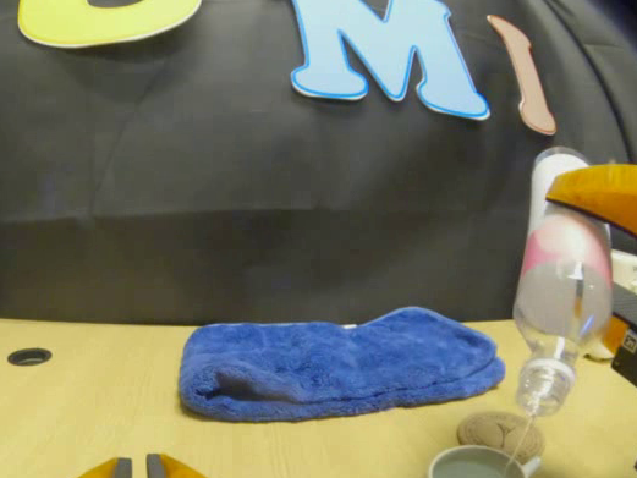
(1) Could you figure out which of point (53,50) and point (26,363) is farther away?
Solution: Point (53,50)
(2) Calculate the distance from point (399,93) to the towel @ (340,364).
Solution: Approximately 48.8 cm
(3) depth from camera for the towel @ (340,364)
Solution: Approximately 38.2 cm
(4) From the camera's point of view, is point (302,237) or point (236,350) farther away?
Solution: Point (302,237)
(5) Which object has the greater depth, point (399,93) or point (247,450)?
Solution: Point (399,93)
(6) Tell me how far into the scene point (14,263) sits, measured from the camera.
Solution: Approximately 46.5 cm
